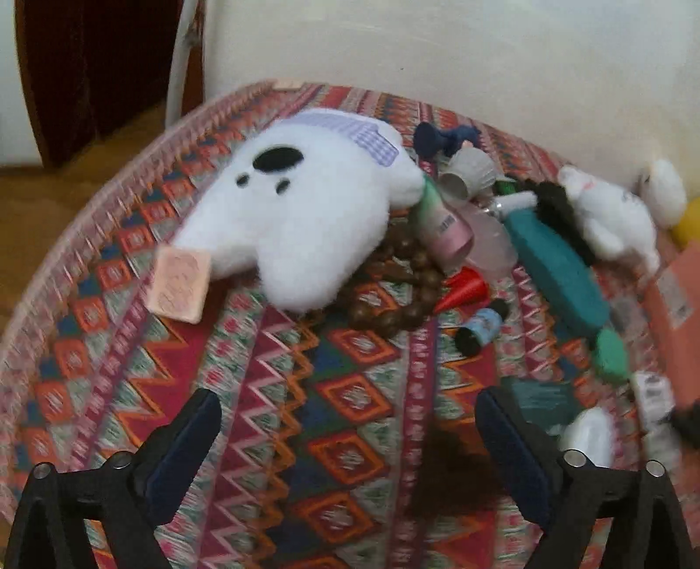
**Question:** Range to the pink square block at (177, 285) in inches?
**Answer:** 7.0 in or so.

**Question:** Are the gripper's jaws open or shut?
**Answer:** Open

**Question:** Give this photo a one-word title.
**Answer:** Clutter

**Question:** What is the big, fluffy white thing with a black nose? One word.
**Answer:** Plush

